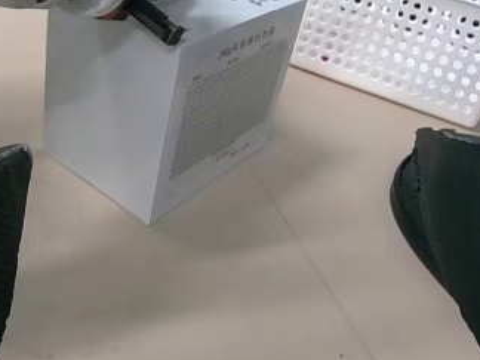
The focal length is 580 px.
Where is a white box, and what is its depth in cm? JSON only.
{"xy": [147, 117], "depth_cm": 36.5}
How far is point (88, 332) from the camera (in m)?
0.33
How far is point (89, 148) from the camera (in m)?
0.41
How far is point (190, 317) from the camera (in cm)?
35.3
